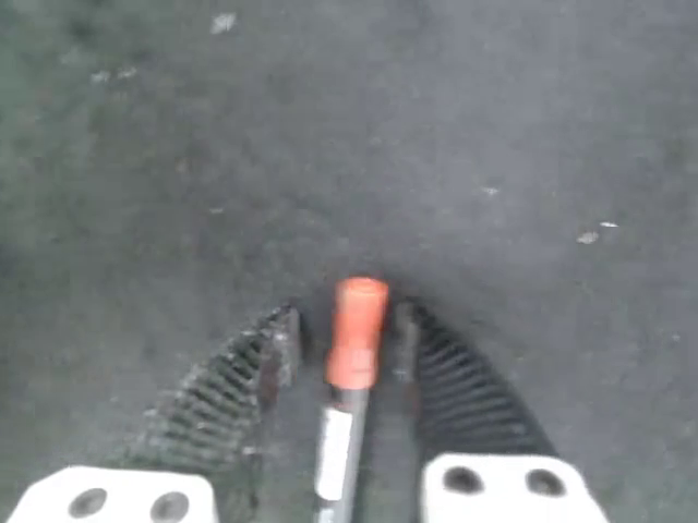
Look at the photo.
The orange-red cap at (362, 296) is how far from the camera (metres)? The depth is 0.111 m.
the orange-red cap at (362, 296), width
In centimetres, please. It's about 1.1 cm across.
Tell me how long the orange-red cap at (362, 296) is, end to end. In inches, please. It's 1.0 in long.
